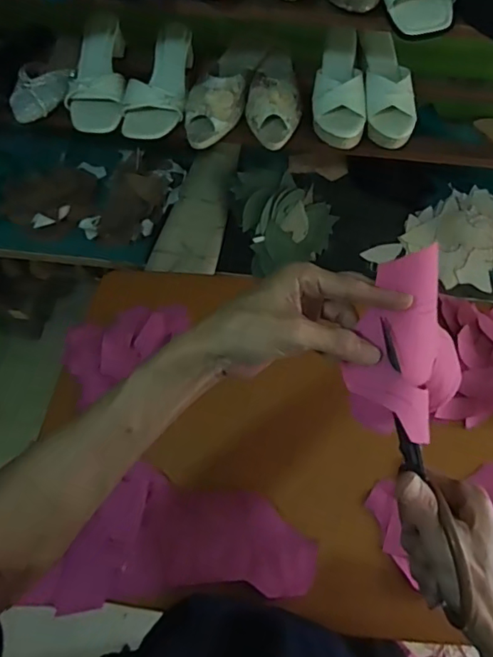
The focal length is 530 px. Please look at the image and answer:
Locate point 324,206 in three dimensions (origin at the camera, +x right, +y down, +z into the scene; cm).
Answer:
(15.6, -24.4, 101.0)

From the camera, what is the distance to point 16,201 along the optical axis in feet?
3.418

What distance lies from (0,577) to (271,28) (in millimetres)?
820

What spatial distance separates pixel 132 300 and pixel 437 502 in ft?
2.023

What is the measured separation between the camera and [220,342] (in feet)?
1.247

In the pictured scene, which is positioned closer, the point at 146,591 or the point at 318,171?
the point at 146,591

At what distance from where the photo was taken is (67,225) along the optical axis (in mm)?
1074

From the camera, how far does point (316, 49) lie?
844mm

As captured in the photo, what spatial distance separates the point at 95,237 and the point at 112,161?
0.616ft

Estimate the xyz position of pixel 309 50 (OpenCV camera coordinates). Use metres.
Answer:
(0.108, -0.479, 0.848)

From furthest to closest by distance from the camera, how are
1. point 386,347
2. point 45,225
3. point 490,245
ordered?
point 45,225
point 490,245
point 386,347

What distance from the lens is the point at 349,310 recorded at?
420 millimetres

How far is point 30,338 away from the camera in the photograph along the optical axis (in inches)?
58.22

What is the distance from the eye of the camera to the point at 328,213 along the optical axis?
1.010 metres

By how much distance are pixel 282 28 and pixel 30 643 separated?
92.0 centimetres

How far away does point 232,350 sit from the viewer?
0.381m

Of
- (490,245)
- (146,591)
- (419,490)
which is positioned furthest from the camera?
(490,245)

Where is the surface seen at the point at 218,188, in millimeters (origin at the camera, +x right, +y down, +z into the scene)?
(-50, -264, 972)

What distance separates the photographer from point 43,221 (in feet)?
3.403

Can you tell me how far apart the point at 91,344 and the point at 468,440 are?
59.1cm

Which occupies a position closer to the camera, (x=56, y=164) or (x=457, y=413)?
(x=457, y=413)

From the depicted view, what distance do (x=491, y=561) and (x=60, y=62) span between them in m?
0.927

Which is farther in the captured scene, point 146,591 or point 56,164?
point 56,164
